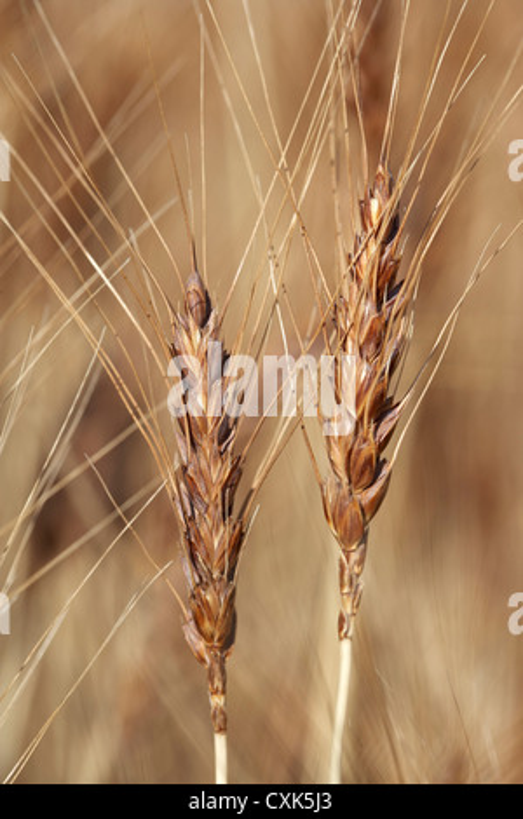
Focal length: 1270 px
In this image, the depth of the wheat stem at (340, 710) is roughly 20.7 centimetres.
